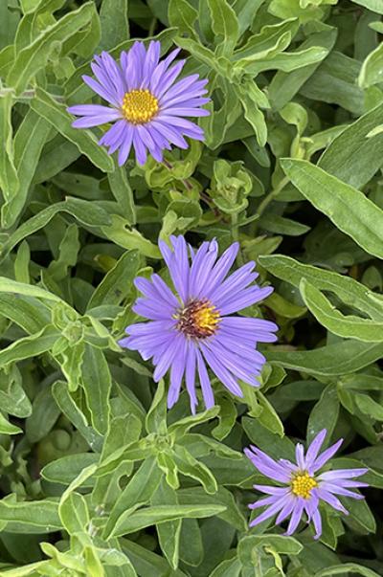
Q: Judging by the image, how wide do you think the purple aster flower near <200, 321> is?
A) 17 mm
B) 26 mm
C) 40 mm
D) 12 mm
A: C
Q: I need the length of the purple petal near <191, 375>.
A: 19 mm
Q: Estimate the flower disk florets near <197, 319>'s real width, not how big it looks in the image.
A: 11 mm
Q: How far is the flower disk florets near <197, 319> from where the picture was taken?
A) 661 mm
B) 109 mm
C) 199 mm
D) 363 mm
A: D
